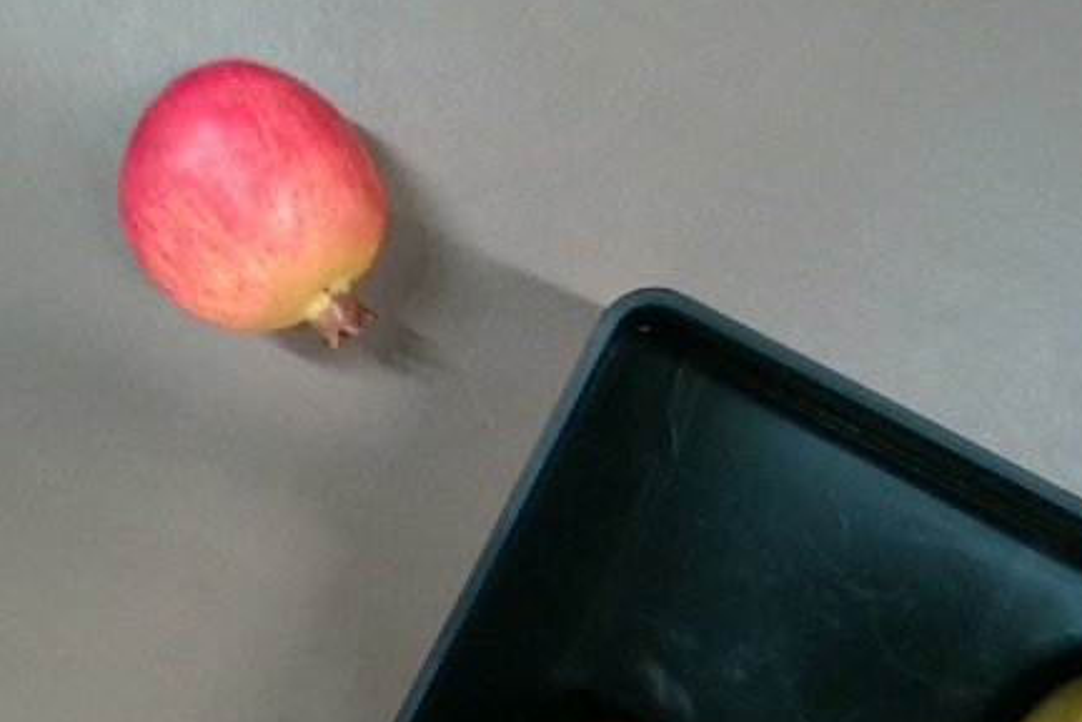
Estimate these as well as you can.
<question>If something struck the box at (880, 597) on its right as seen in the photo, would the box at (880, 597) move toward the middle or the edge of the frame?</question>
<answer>the middle</answer>
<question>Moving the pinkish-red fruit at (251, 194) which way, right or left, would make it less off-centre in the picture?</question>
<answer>right</answer>
